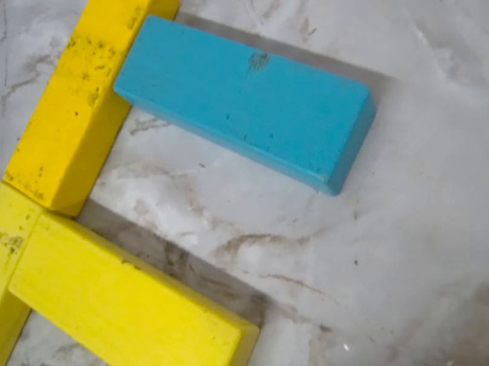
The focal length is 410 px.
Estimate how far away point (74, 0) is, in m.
0.18
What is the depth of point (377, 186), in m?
0.12
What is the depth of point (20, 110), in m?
0.18
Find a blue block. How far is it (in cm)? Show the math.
Pixel: (292, 116)
Opposite edges: (223, 146), (265, 53)
Size in pixels = sqrt((265 - 223)^2 + (146 - 53)^2) = 102 px
Real size ≈ 3.0 cm
Distance from the camera = focal length * real size / size in pixels = 410 * 3.0 / 102 = 12.1 cm
